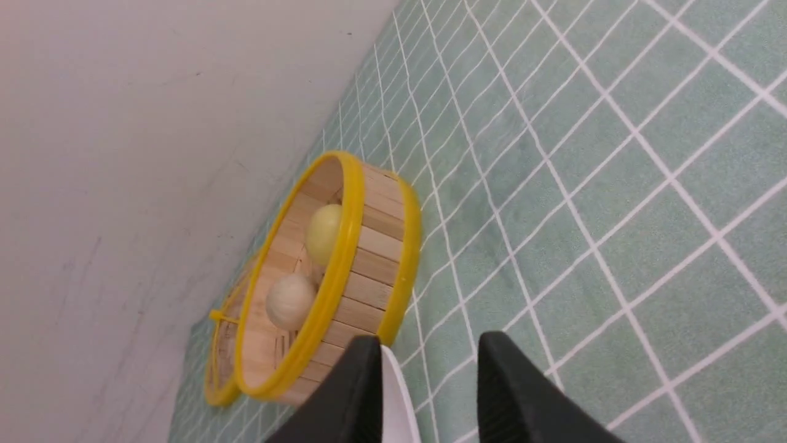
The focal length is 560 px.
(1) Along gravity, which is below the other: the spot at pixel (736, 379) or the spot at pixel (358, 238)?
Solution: The spot at pixel (736, 379).
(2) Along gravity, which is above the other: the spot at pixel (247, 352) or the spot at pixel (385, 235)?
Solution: The spot at pixel (247, 352).
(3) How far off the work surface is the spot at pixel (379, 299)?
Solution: Around 2.3 cm.
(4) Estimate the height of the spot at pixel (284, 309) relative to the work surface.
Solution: Around 4.4 cm.
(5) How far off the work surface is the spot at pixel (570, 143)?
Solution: Around 0.0 cm.
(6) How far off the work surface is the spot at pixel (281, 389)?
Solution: Around 5.5 cm.
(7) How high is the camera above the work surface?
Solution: Around 20.0 cm.
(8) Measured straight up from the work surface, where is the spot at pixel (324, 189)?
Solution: Around 4.3 cm.
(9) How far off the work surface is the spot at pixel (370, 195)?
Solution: Around 4.9 cm.
